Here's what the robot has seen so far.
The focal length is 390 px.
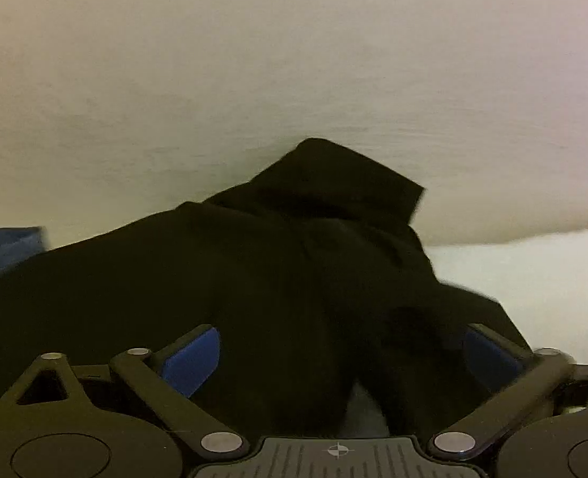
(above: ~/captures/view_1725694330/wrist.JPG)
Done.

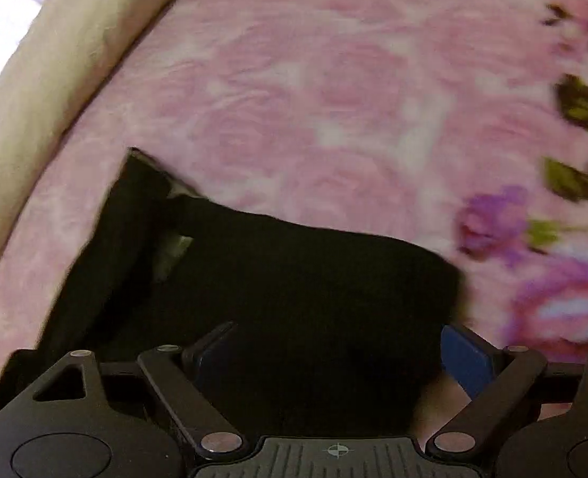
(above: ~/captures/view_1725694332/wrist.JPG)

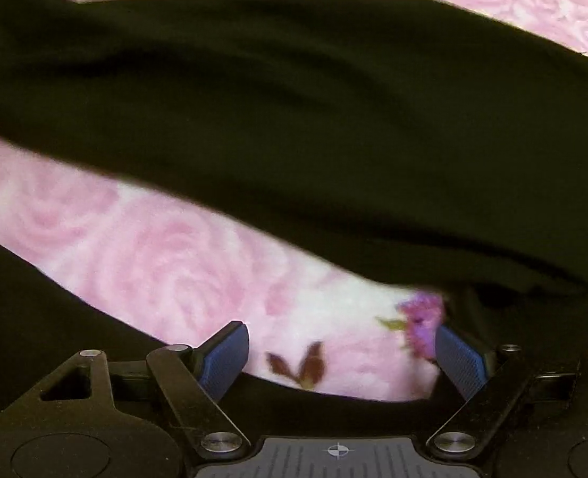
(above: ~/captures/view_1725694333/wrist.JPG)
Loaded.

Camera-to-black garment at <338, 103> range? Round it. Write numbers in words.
twenty-one centimetres
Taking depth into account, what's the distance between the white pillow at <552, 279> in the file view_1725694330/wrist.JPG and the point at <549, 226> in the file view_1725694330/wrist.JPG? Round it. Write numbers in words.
twenty-two centimetres
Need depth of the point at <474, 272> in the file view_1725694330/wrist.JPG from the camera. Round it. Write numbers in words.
forty-five centimetres
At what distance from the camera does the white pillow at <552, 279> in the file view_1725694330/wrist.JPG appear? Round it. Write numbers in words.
forty-seven centimetres
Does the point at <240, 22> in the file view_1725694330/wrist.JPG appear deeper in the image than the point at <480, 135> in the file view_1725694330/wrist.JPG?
no
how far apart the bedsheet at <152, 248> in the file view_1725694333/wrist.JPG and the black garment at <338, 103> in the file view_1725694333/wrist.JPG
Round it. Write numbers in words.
thirteen centimetres
